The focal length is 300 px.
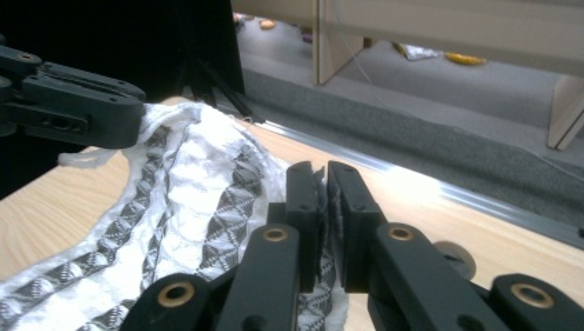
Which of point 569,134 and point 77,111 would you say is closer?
point 77,111

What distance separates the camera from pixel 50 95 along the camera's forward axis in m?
0.114

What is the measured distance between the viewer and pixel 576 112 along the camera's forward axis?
117.1cm

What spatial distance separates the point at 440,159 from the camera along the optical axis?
1.280 m

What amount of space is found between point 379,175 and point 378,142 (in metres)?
1.022

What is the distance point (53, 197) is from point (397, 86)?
5.496ft

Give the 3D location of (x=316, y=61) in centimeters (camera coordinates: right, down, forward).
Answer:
(14.2, -58.8, 166.9)

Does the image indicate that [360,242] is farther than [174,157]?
No

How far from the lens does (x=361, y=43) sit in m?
1.993

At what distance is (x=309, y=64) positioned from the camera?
196.4cm

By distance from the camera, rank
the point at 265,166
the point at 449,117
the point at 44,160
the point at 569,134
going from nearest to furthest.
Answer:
the point at 265,166, the point at 44,160, the point at 569,134, the point at 449,117

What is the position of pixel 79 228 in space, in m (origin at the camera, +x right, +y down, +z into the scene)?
(-0.271, 0.079, 0.379)

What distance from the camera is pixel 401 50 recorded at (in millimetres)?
1998

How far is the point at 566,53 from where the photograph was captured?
1.080 m

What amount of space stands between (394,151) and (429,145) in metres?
0.162

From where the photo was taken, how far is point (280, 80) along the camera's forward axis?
6.057ft

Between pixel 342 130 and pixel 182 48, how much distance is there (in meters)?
0.835

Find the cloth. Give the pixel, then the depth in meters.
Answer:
(193,181), 0.117 meters
